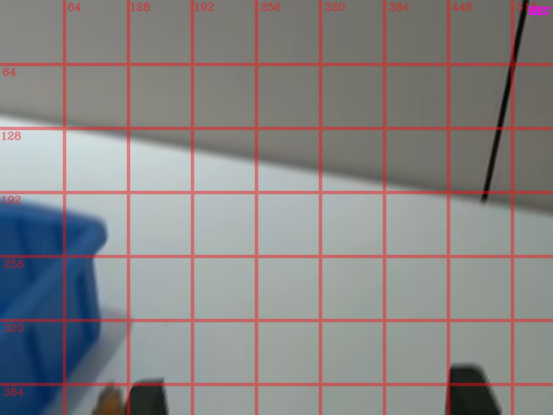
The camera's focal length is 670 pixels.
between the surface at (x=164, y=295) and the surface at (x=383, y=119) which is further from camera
The surface at (x=383, y=119) is further away.

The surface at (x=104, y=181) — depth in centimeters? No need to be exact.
I'd estimate 55 centimeters.

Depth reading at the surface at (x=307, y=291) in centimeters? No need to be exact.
The camera is 44 centimeters from the surface at (x=307, y=291).

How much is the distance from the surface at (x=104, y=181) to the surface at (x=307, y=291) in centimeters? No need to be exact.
approx 21 centimeters

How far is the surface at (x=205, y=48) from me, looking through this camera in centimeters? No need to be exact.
56 centimeters or so.

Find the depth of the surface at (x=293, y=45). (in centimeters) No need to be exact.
I'd say 53 centimeters.

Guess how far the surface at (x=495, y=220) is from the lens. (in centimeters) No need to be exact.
Looks like 52 centimeters.

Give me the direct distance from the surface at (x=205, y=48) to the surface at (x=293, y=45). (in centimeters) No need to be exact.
Just about 8 centimeters.

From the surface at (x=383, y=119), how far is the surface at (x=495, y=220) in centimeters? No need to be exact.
Just about 12 centimeters.

